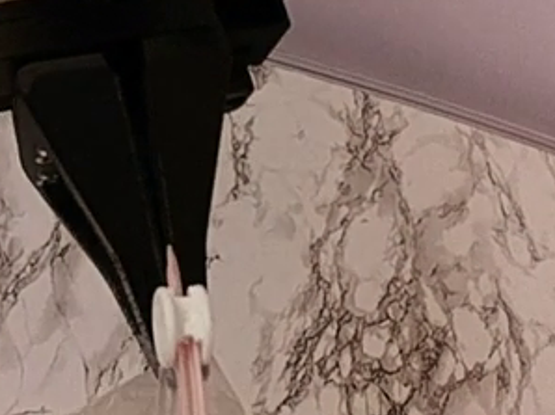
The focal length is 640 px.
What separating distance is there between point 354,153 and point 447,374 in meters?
0.235

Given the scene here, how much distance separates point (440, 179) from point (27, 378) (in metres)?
0.437

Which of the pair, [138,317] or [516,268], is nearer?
[138,317]

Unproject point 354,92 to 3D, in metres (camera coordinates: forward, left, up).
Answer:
(0.688, -0.085, 0.124)

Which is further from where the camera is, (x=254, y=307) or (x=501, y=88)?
(x=501, y=88)

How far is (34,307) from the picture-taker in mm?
448

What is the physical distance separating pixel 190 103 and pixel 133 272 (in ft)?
0.126

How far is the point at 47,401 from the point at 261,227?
0.231 meters

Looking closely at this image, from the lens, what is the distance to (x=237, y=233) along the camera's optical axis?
538 millimetres

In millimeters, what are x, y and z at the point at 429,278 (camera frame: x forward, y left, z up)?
(569, -137, -64)

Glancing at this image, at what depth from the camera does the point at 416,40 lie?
715 millimetres

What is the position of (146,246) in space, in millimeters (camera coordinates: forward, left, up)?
(134, 28, -8)

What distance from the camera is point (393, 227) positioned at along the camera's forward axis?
1.941 feet

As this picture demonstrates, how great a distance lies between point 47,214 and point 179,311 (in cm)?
39.8

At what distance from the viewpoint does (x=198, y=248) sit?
0.454 feet

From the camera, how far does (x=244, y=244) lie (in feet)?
1.754

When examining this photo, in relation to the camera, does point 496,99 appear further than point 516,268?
Yes

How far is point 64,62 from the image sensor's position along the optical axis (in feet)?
0.406

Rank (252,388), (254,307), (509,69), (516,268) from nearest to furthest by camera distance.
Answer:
(252,388), (254,307), (516,268), (509,69)

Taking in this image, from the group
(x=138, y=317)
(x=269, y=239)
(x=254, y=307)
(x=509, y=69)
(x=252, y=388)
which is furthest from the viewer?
(x=509, y=69)

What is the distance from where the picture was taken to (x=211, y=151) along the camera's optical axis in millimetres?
139

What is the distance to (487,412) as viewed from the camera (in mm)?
506

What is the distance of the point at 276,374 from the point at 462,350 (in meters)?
0.172
